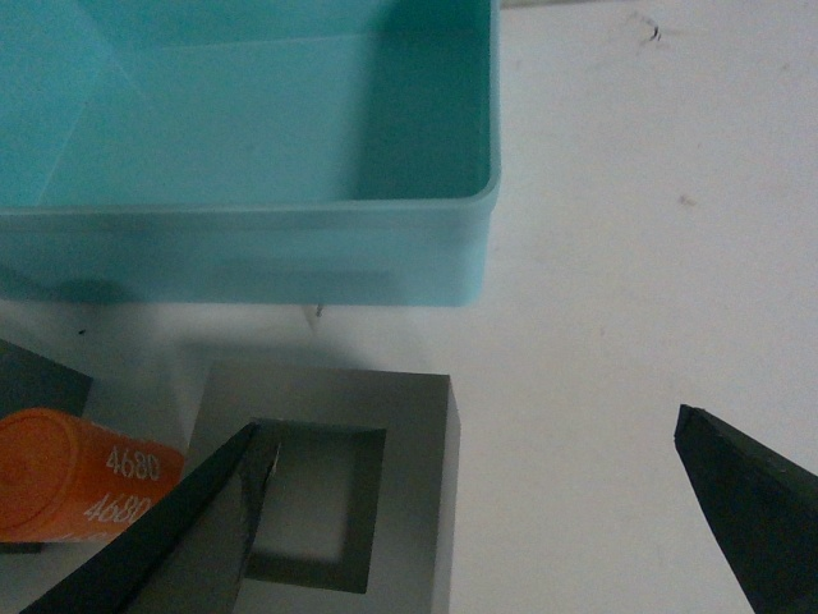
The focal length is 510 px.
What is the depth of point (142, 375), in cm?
28.7
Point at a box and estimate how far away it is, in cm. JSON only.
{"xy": [202, 150], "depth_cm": 35.2}
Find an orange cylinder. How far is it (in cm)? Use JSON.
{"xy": [78, 480], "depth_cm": 18.1}
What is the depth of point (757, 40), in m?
0.33
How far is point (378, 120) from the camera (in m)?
0.34
